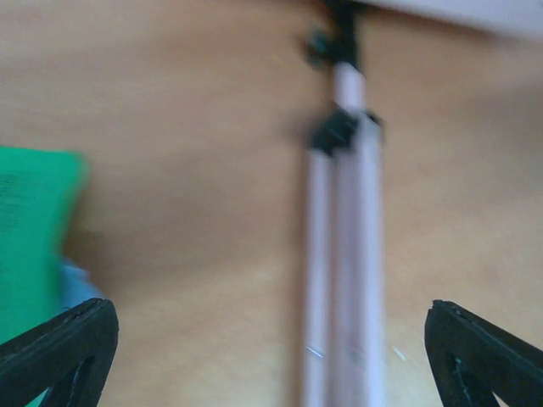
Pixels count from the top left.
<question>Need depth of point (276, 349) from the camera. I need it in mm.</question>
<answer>I'd estimate 238 mm.</answer>
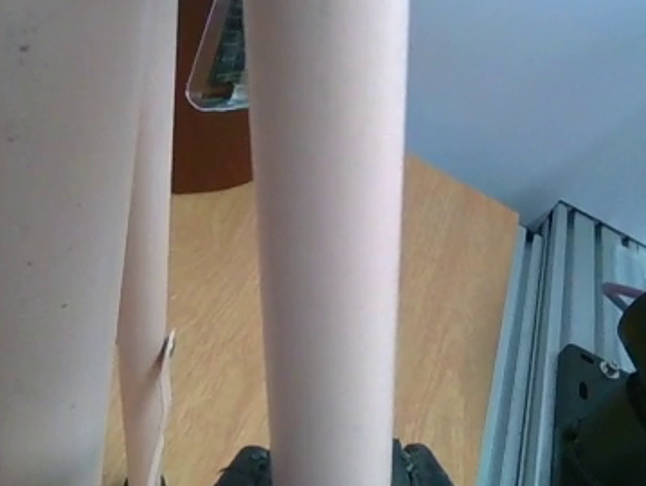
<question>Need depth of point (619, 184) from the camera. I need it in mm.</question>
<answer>I'd estimate 660 mm.</answer>
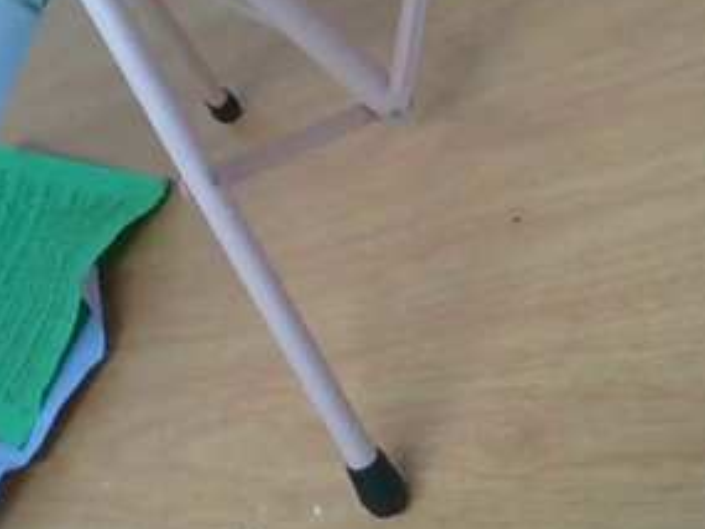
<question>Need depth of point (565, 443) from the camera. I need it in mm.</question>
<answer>I'd estimate 376 mm.</answer>
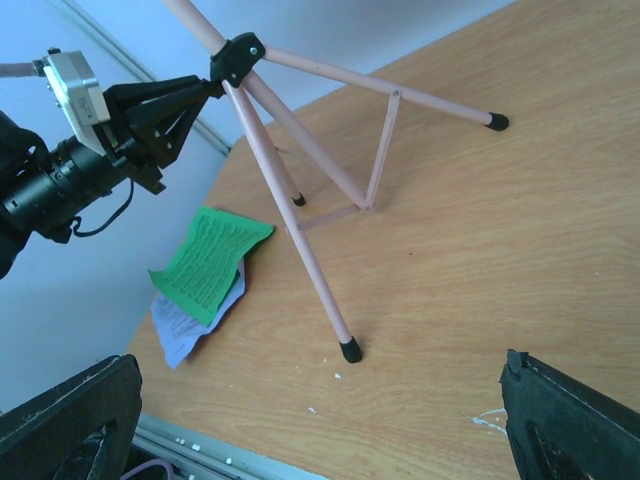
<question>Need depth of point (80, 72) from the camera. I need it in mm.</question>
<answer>I'd estimate 280 mm.</answer>
